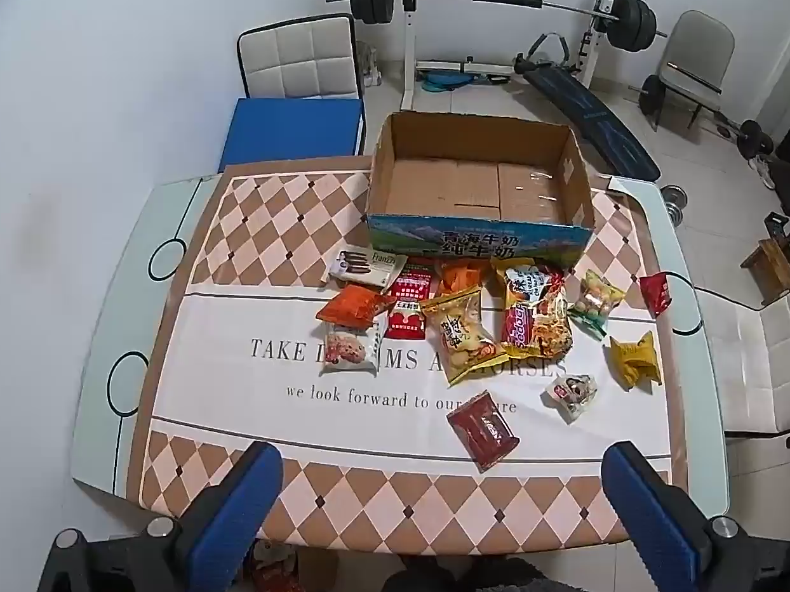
To get to the yellow wrapper at pixel (633, 360) in this view, which way must the box at pixel (456, 186) slide, left or right? -> right
Is the dark red snack packet at pixel (477, 420) broader than 0.12 metres? -> no
In terms of the image's left and right, which way does the yellow wrapper at pixel (633, 360) go to reach the dark red snack packet at pixel (477, 420)? -> left
Taking the box at pixel (456, 186) as the starting point, is the dark red snack packet at pixel (477, 420) up or down in the frame? -> down
To reach the yellow wrapper at pixel (633, 360) in this image, which way should the box at pixel (456, 186) go vertically? -> down
